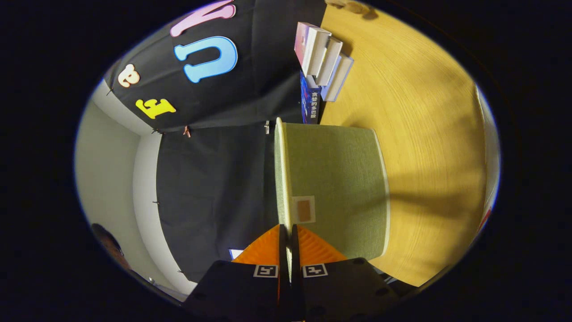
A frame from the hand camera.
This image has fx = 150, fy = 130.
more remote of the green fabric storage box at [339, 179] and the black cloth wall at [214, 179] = black cloth wall
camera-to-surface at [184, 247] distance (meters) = 0.836
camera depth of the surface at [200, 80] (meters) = 0.551
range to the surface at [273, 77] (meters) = 0.680
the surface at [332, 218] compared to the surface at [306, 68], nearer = surface at [332, 218]
